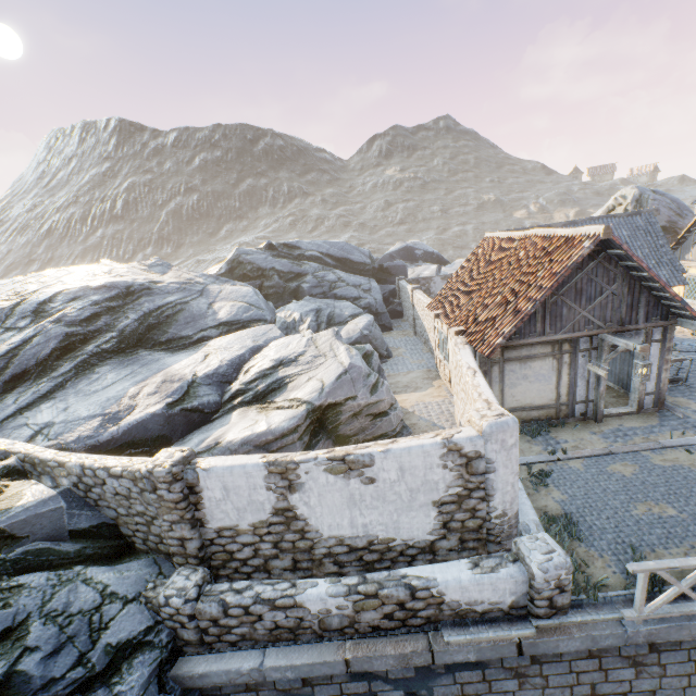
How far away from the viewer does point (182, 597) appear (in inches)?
234

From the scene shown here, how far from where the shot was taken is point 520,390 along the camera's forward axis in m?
11.1

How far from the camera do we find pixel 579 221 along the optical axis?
52.6ft

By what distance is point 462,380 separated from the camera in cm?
963

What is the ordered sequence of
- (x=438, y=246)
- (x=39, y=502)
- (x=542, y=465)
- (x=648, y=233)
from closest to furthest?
(x=39, y=502) → (x=542, y=465) → (x=648, y=233) → (x=438, y=246)

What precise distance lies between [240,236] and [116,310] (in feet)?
229

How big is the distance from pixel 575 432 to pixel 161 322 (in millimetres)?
16942

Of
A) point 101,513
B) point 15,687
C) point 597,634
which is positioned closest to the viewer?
point 15,687

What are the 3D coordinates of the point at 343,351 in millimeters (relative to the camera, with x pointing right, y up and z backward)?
(-163, -127, -11602)

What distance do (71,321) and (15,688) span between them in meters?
12.0

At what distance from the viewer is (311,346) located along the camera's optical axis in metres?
12.5

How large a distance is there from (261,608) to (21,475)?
6308 millimetres

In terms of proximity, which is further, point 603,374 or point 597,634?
point 603,374

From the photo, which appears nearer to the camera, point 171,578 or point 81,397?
point 171,578

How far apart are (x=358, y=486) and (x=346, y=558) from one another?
1675mm

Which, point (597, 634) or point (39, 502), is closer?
point (597, 634)

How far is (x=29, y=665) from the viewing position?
4.95 meters

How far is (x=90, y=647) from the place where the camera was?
541 centimetres

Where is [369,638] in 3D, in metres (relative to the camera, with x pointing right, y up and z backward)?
(0.37, -5.03, -6.02)

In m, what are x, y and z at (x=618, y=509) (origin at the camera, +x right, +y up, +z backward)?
(6.11, -3.65, -7.86)

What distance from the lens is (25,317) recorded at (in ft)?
44.6

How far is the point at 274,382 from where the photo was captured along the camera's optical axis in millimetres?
11219

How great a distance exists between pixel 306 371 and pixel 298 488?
527 cm
